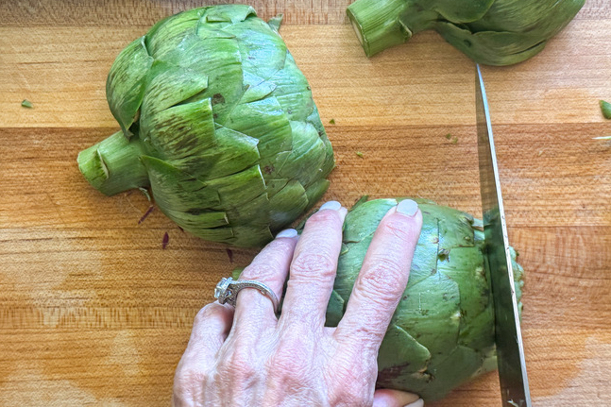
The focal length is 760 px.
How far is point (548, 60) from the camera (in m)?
0.362
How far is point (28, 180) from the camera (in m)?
0.354
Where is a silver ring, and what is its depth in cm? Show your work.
Location: (237, 286)
Endpoints: (215, 289), (277, 296)
Size in pixels = sqrt((277 - 215)^2 + (296 - 289)^2) = 62 px
Physical size ≈ 2.4 cm
Depth = focal length * physical size / size in pixels = 760 * 2.4 / 62 = 29.4 cm
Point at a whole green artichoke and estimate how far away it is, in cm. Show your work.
Location: (213, 126)
Endpoints: (136, 41), (295, 218)
Size in pixels = sqrt((295 - 136)^2 + (218 - 41)^2) = 238 px
Physical size ≈ 9.6 cm
Depth = focal length * physical size / size in pixels = 760 * 9.6 / 238 = 30.7 cm
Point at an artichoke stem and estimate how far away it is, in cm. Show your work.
Location: (114, 164)
Endpoints: (77, 162), (145, 168)
Size in pixels = sqrt((145 - 77)^2 + (168 - 162)^2) = 68 px
Physical size ≈ 3.0 cm
Depth = focal length * physical size / size in pixels = 760 * 3.0 / 68 = 33.5 cm
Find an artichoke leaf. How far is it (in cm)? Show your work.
Location: (492, 44)
Endpoints: (438, 32), (540, 51)
Size in pixels = sqrt((540 - 438)^2 + (51 - 32)^2) = 104 px
Physical size ≈ 4.8 cm
Depth = focal length * physical size / size in pixels = 760 * 4.8 / 104 = 35.1 cm
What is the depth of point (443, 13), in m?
0.346
